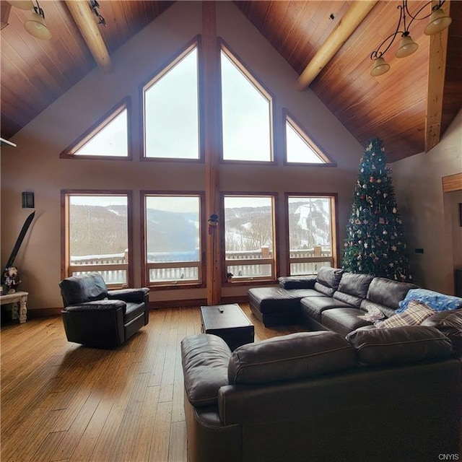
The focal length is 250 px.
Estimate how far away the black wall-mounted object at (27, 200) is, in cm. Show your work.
Edges: (28, 191), (28, 208)
Real size: about 32.6 cm
Apparent size = 208 - 191 = 17 px
Depth = focal length * real size / apparent size = 250 * 32.6 / 17 = 479.4 cm
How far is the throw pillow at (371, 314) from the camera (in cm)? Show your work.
Edges: (378, 307), (364, 320)
Real size: about 22.5 cm
Apparent size = sqrt((378 - 364)^2 + (320 - 307)^2) = 19 px
Depth = focal length * real size / apparent size = 250 * 22.5 / 19 = 296.1 cm
